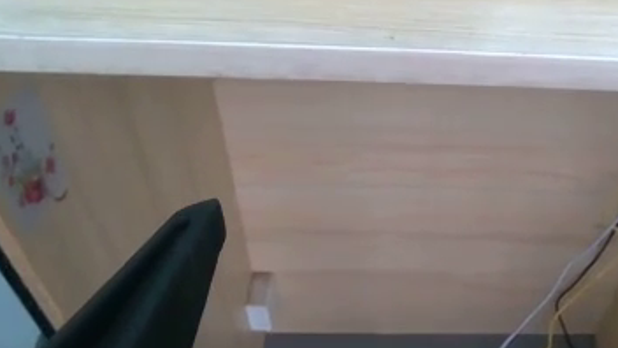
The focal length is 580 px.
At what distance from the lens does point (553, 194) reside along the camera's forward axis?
3.110 feet

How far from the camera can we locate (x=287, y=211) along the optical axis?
40.75 inches

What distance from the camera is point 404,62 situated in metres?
0.29

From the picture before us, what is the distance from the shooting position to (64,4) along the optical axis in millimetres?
338

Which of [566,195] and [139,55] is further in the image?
[566,195]

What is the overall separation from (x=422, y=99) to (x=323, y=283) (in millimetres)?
461

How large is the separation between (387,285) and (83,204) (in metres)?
0.74

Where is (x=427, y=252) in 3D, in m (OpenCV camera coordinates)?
(0.224, 0.148, 1.070)

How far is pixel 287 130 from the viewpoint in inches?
36.36

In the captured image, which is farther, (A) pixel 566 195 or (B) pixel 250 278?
(B) pixel 250 278

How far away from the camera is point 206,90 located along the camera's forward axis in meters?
0.85

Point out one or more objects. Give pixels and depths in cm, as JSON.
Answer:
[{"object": "counter", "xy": [371, 2], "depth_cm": 33.1}]

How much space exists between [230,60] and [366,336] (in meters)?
1.02

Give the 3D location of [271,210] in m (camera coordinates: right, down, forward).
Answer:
(-0.063, 0.065, 1.035)

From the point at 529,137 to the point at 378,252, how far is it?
1.176 ft

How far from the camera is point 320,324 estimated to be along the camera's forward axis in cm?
124.3

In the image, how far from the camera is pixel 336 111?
89.3cm

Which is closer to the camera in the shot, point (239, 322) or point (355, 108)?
point (355, 108)
